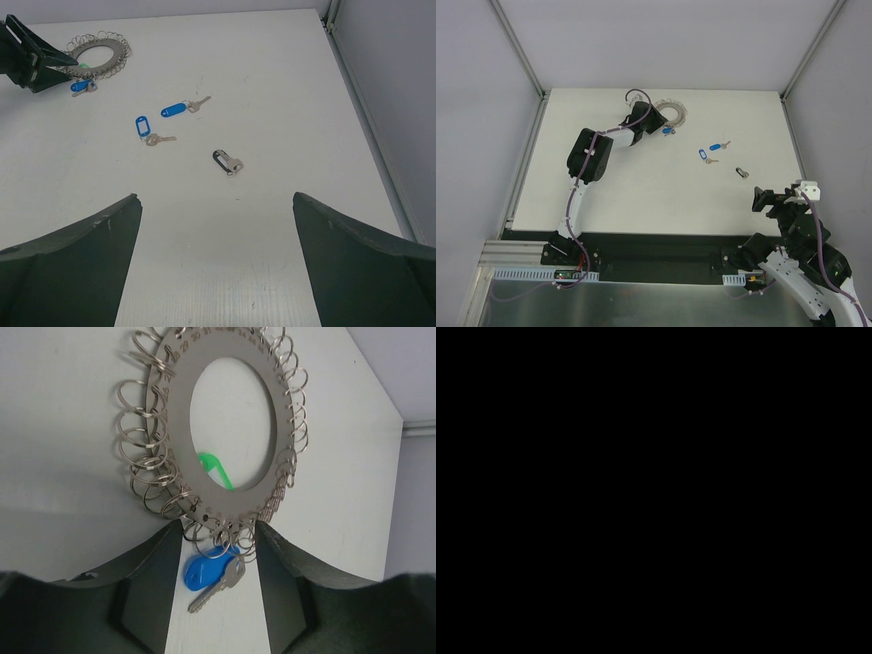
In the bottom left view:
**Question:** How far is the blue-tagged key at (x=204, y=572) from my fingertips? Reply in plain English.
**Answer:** 4.0cm away.

